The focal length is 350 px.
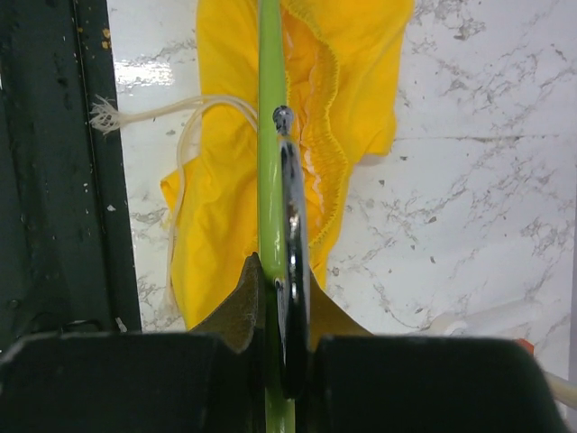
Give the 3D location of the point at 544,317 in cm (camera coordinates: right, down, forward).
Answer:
(44.4, 17.2, 59.9)

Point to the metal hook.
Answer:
[293,198]

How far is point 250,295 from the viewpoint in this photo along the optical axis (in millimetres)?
101

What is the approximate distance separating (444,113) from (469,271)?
234mm

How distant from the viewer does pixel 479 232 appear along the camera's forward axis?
1.720ft

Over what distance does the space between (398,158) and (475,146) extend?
0.455ft

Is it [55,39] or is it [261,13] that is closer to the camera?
[261,13]

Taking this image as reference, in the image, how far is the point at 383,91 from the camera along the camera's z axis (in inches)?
15.64

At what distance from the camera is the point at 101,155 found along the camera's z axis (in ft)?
1.112

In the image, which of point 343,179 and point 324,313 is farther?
point 343,179

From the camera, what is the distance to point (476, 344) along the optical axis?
0.034 metres

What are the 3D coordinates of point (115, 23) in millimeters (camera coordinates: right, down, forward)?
(-161, -182, 329)

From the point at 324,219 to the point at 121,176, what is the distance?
0.210 meters

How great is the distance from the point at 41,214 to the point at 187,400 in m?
0.360

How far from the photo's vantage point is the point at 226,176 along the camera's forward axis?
0.328 m

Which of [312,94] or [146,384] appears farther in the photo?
[312,94]

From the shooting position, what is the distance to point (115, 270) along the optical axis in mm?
352

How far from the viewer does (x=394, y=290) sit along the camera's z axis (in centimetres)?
47.6
